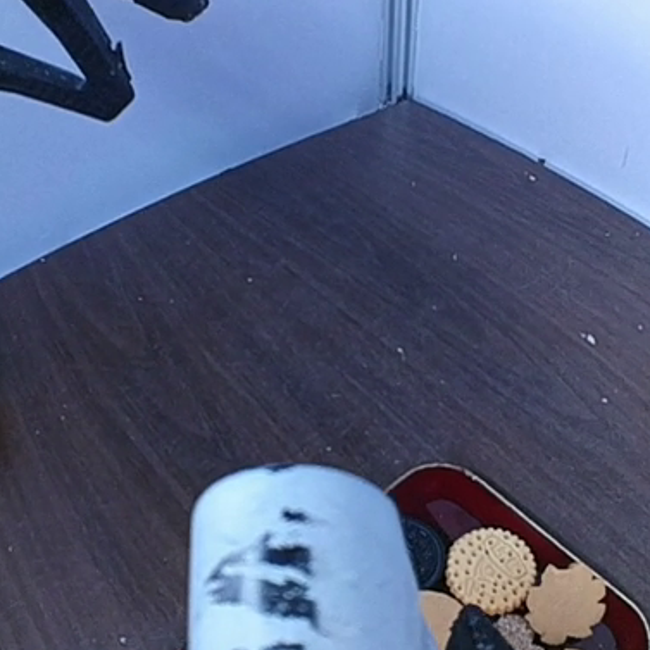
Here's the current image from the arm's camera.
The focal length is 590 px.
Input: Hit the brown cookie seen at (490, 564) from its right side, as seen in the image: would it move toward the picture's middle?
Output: yes
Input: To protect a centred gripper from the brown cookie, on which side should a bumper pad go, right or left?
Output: right
